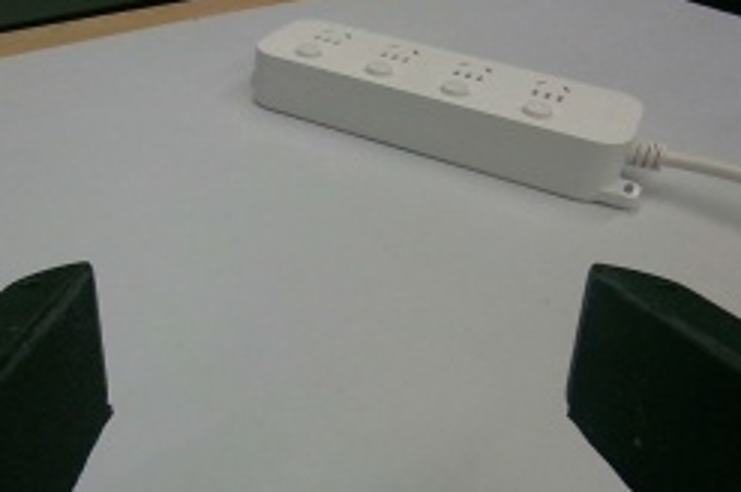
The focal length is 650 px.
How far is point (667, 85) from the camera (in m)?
0.425
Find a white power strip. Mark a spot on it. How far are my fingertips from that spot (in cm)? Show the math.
Where the fingertips would meet: at (352, 344), depth ≈ 11.2 cm
White power strip: at (538, 130), depth ≈ 30.6 cm
Ahead = object depth − fingertip depth = 30.6 − 11.2 = 19.4 cm
Right of the fingertips ≈ 10.5 cm
Down from the fingertips ≈ -9.8 cm
Straight-line distance = √(ahead² + right² + down²) = √(19.4² + 10.5² + (-9.8)²) = 24.1 cm
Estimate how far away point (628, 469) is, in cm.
9.3
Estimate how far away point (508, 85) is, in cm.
33.9
